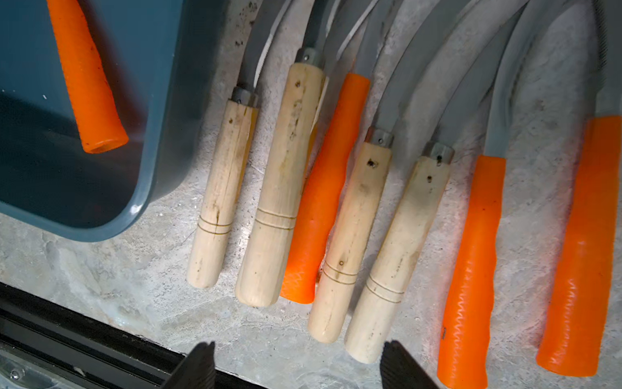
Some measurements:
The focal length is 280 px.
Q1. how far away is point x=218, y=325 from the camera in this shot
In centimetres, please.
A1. 22.7 cm

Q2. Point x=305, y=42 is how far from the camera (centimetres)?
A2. 15.9 cm

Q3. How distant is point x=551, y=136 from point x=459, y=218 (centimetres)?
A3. 6.5 cm

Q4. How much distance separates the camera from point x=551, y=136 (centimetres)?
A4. 17.1 cm

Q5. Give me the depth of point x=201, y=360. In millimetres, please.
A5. 87 mm

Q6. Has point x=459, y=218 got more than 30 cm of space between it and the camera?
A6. no

